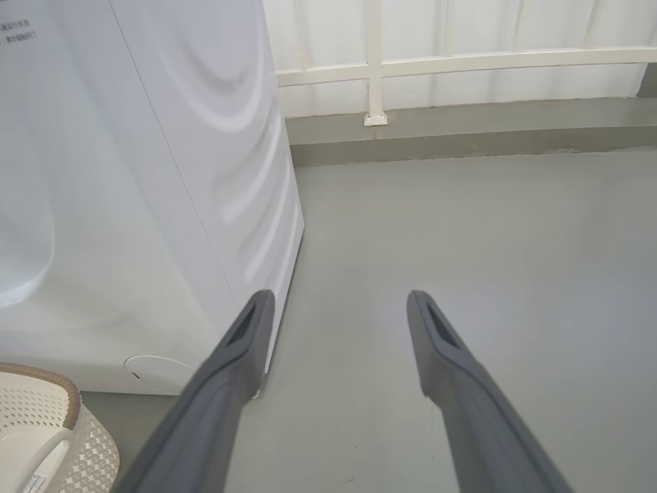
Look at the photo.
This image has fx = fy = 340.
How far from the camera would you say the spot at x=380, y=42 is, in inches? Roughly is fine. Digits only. 35
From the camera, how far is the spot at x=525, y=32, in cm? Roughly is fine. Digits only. 89
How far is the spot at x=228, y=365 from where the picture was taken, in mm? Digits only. 71
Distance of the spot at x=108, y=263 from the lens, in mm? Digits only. 302
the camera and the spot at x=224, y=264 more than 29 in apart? no
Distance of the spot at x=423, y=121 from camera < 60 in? yes
